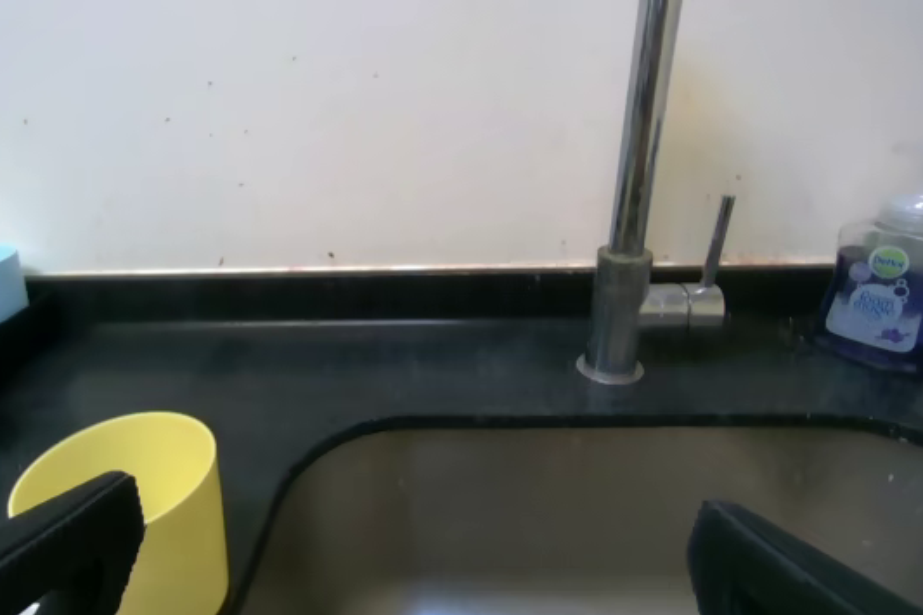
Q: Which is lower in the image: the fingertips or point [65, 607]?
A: Point [65, 607].
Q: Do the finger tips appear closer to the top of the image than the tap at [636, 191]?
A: No.
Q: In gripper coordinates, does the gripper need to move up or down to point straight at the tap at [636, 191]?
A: Down.
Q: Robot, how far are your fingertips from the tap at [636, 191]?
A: Approximately 13 inches.
